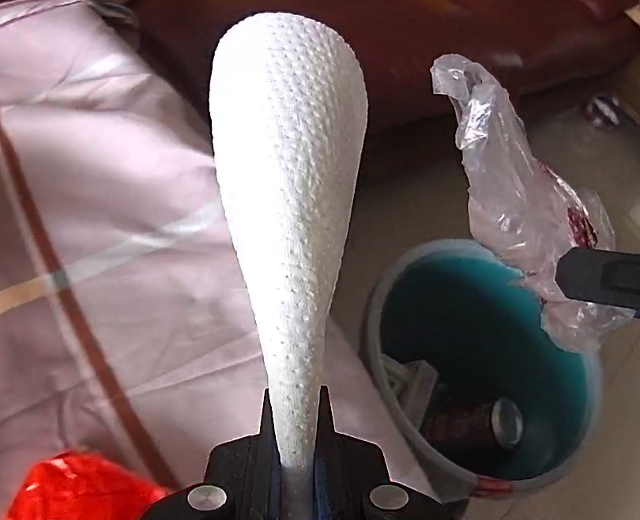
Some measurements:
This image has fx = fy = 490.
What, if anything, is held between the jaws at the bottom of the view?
The jaws are gripping a white, textured, soft-looking item by its narrow end.
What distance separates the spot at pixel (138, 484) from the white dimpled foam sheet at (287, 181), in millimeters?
It's about 162 millimeters.
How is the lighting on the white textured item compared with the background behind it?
Bright on the item, dimmer behind
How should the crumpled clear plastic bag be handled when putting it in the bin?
Hold it over the opening, then release
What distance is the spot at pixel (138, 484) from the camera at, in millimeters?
The spot at pixel (138, 484) sits about 189 millimeters away.
